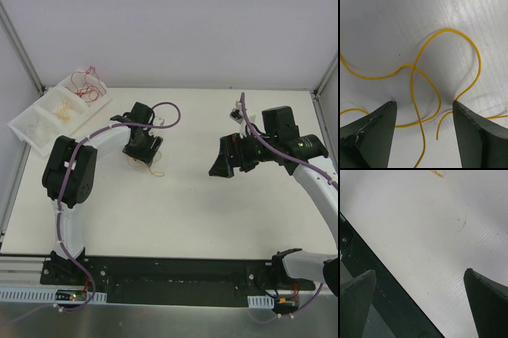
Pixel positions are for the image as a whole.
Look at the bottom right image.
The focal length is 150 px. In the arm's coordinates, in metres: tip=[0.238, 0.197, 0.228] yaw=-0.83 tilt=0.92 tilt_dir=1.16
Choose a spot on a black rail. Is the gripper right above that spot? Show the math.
Black rail: pixel (387, 284)
Spot straight below the gripper: (467, 255)
Gap right in the picture ≈ -0.229 m
Gap up in the picture ≈ -0.092 m
Picture right, in the arm's axes = (cos(yaw), sin(yaw)) = (cos(-0.83), sin(-0.83)) = (0.675, -0.738)
Picture up, in the arm's axes = (-sin(yaw), cos(yaw)) = (0.738, 0.675)
Move = gap right × picture right + gap up × picture up = -0.229 × (0.675, -0.738) + (-0.092) × (0.738, 0.675) = (-0.222, 0.107) m
New position = tip + move = (0.238, 0.197) + (-0.222, 0.107) = (0.016, 0.304) m
Length of the move = √((-0.222)² + 0.107²) = 0.246 m
Lined up (within 0.02 m)? 0.246 ≥ 0.02, so no
